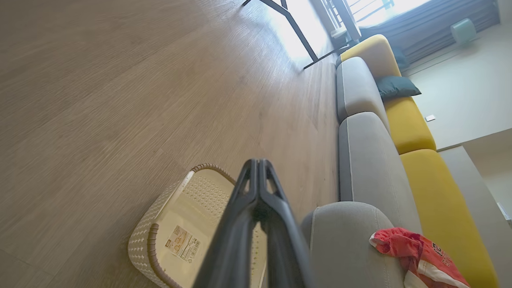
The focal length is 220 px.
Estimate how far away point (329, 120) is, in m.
1.790
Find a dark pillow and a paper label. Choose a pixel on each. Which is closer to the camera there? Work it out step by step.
Dark pillow: at (395, 86), depth ≈ 251.8 cm
Paper label: at (183, 244), depth ≈ 50.2 cm
Comparison: 50.2 < 251.8
Closer to the camera: paper label
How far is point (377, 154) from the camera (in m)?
1.372
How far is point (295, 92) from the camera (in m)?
1.421
